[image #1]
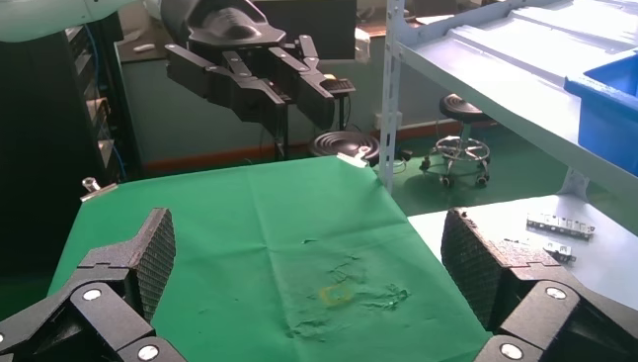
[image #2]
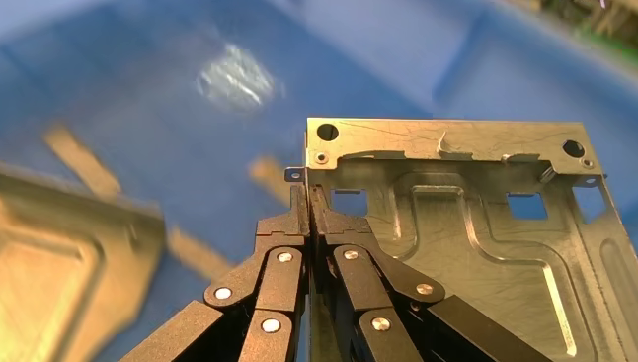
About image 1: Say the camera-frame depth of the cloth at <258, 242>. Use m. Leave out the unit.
0.70

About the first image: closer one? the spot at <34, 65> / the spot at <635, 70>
spot at <635, 70>

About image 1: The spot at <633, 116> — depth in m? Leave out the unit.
0.34

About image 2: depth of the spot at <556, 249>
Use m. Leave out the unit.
0.17

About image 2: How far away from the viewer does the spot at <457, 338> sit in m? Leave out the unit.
0.09

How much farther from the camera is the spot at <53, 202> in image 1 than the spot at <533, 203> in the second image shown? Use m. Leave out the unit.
1.47

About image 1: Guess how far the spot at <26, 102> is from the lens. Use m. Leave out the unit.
1.46

